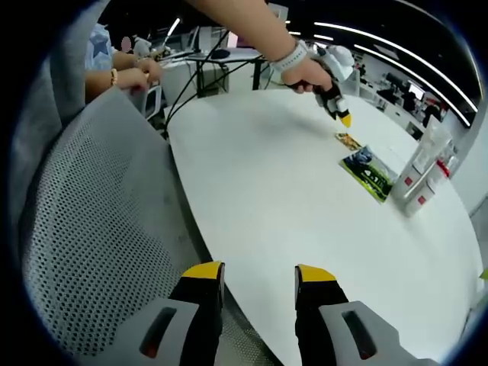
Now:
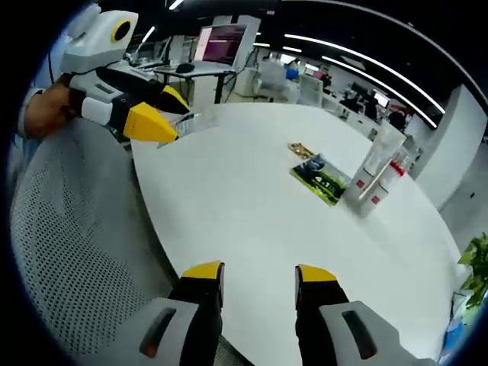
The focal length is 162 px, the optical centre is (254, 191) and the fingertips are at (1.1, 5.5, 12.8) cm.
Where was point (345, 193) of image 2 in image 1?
[392, 190]
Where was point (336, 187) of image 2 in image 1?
[384, 183]
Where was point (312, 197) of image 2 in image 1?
[361, 191]
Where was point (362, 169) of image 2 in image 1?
[411, 166]
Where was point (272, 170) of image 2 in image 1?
[320, 161]
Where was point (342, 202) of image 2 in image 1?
[390, 199]
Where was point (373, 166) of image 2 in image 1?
[421, 164]
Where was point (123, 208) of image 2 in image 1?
[159, 196]
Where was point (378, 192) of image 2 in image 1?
[425, 192]
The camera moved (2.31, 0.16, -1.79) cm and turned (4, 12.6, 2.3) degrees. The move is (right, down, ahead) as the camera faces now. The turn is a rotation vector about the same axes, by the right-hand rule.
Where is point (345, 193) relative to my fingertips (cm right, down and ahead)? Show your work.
In image 1: (392, 190)
Lens distortion: too large to triangulate
Depth: about 31.1 cm
Right of the camera: about 19.6 cm
Down from the camera: about 0.5 cm
Offset = (right, down, depth) - fingertips = (19.6, 0.5, 31.1) - (1.1, 5.5, 12.8) = (18.5, -5.0, 18.3) cm
Between the fingers? no
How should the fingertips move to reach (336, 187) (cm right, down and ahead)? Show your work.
In image 1: (384, 183)
Lens distortion: too large to triangulate
Depth: about 32.2 cm
Right of the camera: about 18.0 cm
Down from the camera: about -0.7 cm
Offset = (right, down, depth) - fingertips = (18.0, -0.7, 32.2) - (1.1, 5.5, 12.8) = (16.9, -6.2, 19.4) cm
Between the fingers? no
